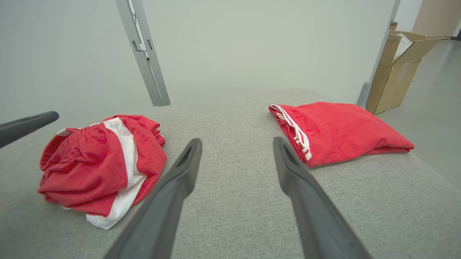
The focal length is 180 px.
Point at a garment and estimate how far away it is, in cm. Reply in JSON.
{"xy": [93, 158], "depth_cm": 21.5}
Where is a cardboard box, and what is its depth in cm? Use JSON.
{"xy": [399, 54], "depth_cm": 83.6}
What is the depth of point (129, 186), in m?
0.221
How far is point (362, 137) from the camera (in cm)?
28.7
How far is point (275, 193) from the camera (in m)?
0.235
